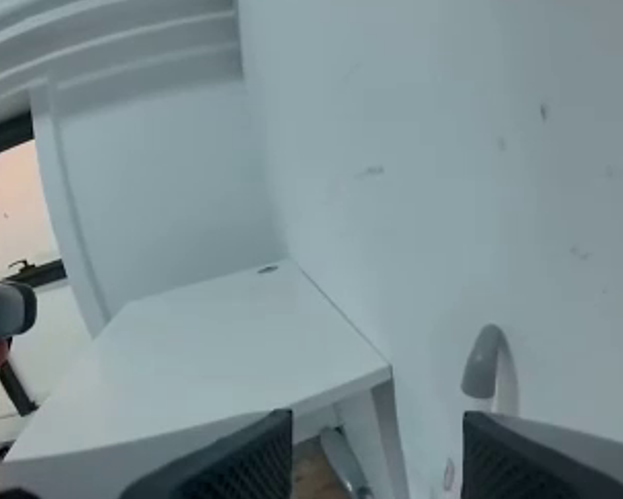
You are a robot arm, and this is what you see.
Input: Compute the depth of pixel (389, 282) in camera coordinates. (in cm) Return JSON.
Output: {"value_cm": 32.5}
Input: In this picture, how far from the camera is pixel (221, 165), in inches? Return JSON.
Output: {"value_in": 57.2}
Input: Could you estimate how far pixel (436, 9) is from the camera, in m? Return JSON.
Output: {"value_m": 0.152}
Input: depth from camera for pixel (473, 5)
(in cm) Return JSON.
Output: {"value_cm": 12.5}
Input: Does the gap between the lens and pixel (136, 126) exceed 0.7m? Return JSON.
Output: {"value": true}
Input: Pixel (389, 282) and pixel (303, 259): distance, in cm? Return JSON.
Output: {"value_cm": 54.7}
